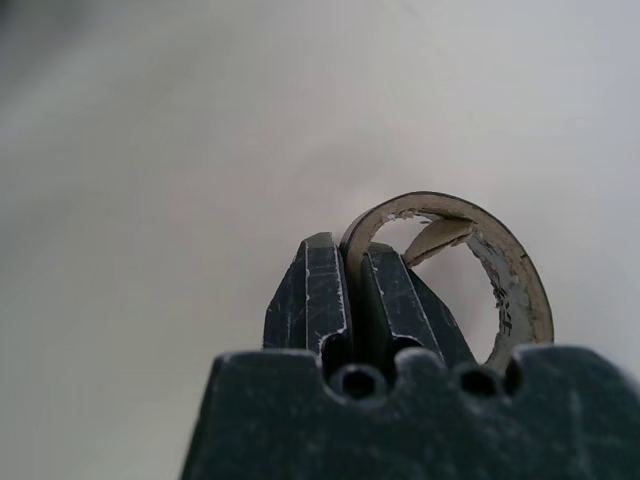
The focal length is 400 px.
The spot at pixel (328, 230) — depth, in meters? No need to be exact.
0.10

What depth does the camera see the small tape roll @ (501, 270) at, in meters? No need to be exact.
0.10

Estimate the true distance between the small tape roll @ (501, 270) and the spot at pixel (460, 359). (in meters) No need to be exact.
0.04

